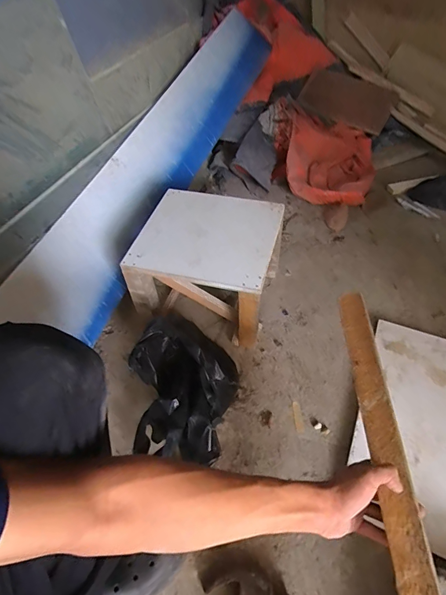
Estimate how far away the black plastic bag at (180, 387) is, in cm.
64.5
